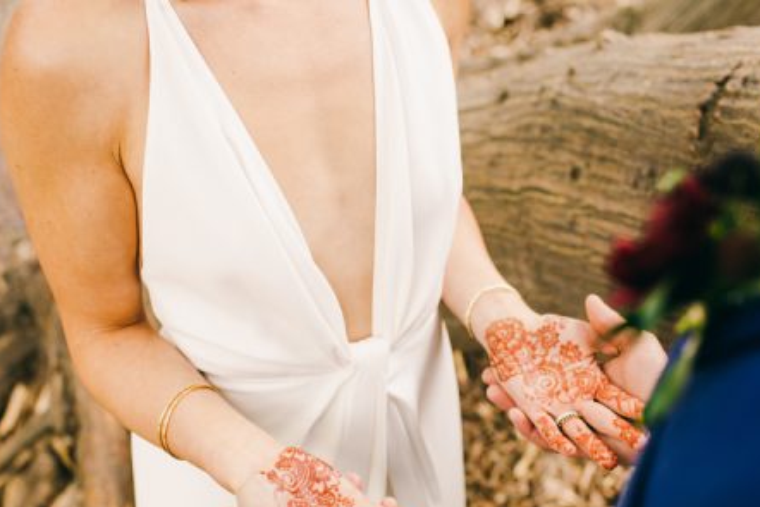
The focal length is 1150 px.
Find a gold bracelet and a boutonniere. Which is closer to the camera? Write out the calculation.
Gold bracelet: pixel (172, 409), depth ≈ 88.3 cm
Boutonniere: pixel (724, 232), depth ≈ 46.9 cm
Compare the depths: 46.9 < 88.3
Closer to the camera: boutonniere
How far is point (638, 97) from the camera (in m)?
1.196
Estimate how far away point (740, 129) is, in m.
1.100
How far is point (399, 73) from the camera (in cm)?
87.0
